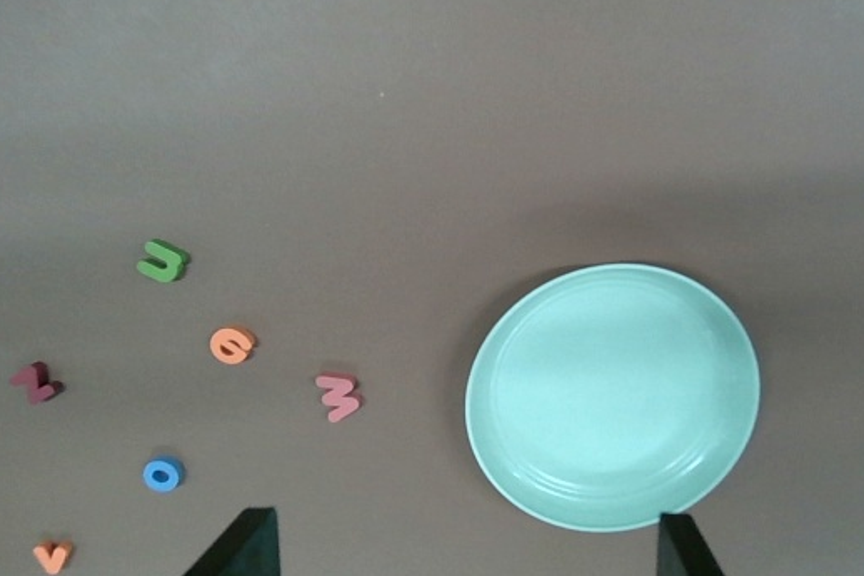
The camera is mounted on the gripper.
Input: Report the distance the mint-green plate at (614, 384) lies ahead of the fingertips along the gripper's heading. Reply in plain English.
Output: The approach depth from the fingertips to the mint-green plate at (614, 384) is about 11.2 inches.
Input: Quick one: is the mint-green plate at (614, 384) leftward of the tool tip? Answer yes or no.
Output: no
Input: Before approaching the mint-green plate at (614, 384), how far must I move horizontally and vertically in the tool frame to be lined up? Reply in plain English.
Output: Aligning the claw with the mint-green plate at (614, 384) in the gripper's frame takes 3.2 inches to the right and 1.5 inches down.
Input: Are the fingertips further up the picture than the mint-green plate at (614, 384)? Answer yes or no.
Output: No.
